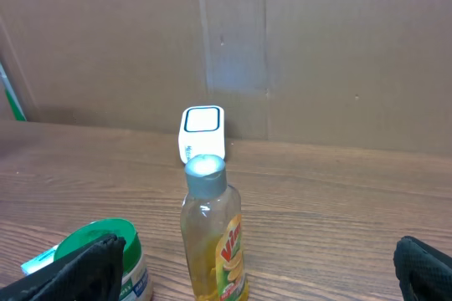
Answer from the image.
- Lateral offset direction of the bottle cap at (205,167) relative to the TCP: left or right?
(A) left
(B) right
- A
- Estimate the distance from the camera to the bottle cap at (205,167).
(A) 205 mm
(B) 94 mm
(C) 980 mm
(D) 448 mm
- A
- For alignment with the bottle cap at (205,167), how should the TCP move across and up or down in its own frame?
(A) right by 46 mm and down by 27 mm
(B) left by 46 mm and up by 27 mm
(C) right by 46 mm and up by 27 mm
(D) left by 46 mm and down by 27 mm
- D
